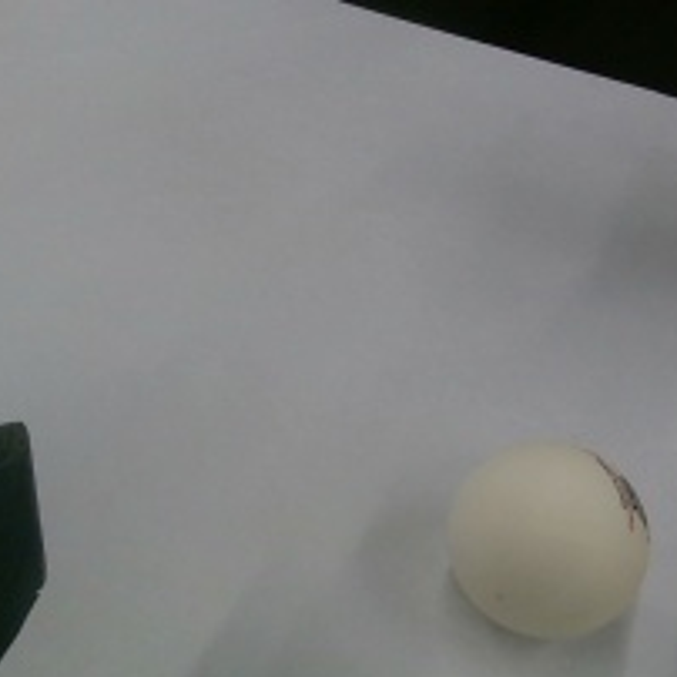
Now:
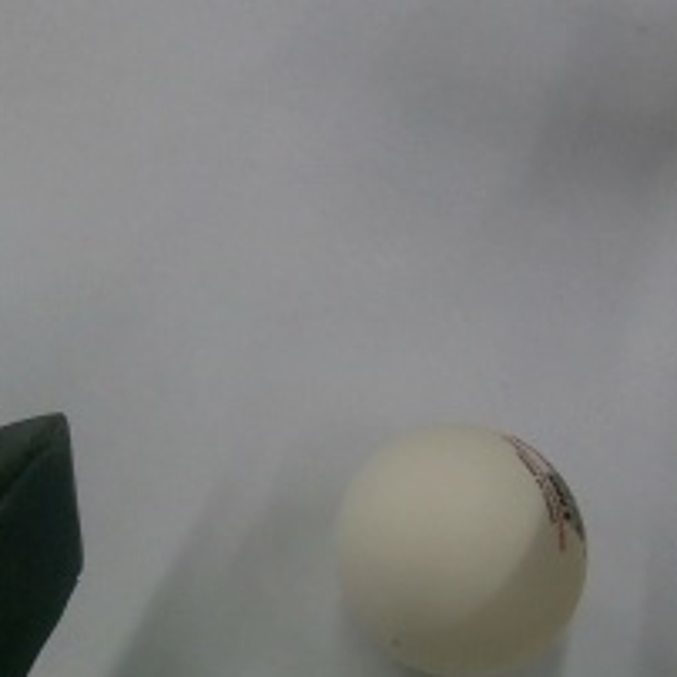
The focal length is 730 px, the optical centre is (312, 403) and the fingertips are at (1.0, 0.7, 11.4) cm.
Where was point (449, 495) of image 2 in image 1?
[543, 484]
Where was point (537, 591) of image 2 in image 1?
[611, 559]
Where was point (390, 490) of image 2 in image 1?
[492, 488]
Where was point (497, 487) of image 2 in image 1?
[580, 480]
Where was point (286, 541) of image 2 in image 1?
[396, 538]
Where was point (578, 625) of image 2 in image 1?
[639, 614]
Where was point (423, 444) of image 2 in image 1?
[521, 450]
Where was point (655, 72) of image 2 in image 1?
out of view
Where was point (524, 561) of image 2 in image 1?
[603, 535]
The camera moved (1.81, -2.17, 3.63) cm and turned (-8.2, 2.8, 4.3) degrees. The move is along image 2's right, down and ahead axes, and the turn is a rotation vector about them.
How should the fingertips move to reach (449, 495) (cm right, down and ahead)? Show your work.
Match in image 1: (543, 484)
Lens distortion: small
Corrected for the turn = (543, 484) rotated by (8.2, -2.8, -4.3) degrees = (505, 363)
Parallax in y = 363 - 495 = -132 px
Pixels from centre = 363 - 403 = -40 px
Depth = (focal length * move down - pixels from centre * move ahead) / parallax = (730 * (-2.17) - (-40) * 3.63) / (-132) = (-1584.1 - (-145.2)) / (-132) = -1438.9 / (-132) = 10.9 cm
Right of the camera = (x - centre x) * depth / focal length = (449 - 312) * 10.9 / 730 = 2.0 cm
Down from the camera = (y - centre y) * depth / focal length = (495 - 403) * 10.9 / 730 = 1.4 cm
Offset = (right, down, depth) - fingertips = (2.0, 1.4, 10.9) - (1.0, 0.7, 11.4) = (1.0, 0.7, -0.5) cm
Would closing now pinch that exact spot? yes
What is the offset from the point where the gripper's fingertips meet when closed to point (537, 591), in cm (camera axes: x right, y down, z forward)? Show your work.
Match in image 1: (611, 559)
Lens distortion: small
Corrected for the turn = (611, 559) rotated by (8.2, -2.8, -4.3) degrees = (572, 430)
Parallax in y = 430 - 591 = -161 px
Pixels from centre = 430 - 403 = 27 px
Depth = (focal length * move down - pixels from centre * move ahead) / parallax = (730 * (-2.17) - 27 * 3.63) / (-161) = (-1584.1 - 98.01) / (-161) = -1682.11 / (-161) = 10.4 cm
Right of the camera = (x - centre x) * depth / focal length = (537 - 312) * 10.4 / 730 = 3.2 cm
Down from the camera = (y - centre y) * depth / focal length = (591 - 403) * 10.4 / 730 = 2.7 cm
Offset = (right, down, depth) - fingertips = (3.2, 2.7, 10.4) - (1.0, 0.7, 11.4) = (2.2, 2.0, -1.0) cm
Would closing now pinch that exact spot? maybe
